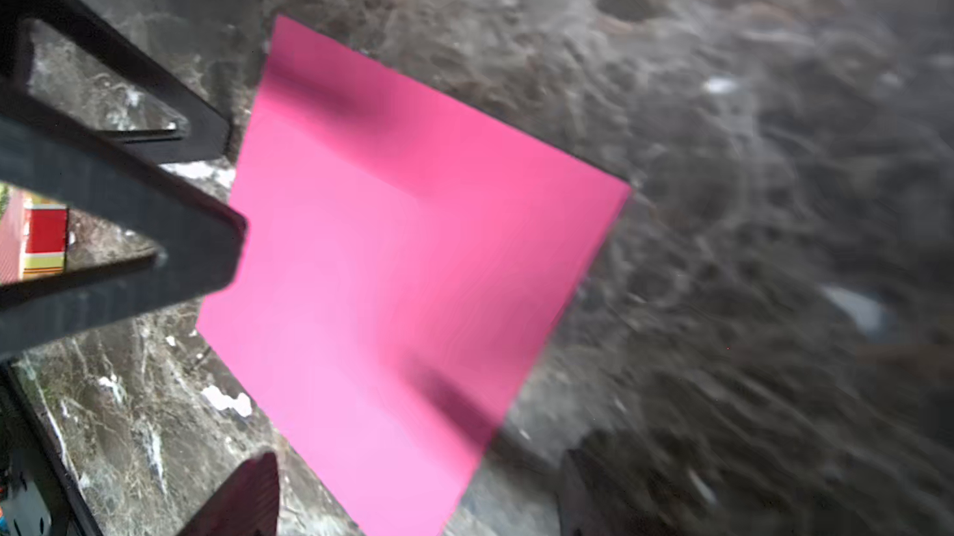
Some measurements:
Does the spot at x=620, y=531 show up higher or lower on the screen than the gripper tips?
lower
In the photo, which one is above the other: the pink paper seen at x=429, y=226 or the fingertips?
the pink paper seen at x=429, y=226
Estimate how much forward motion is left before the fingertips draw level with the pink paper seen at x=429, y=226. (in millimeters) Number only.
41
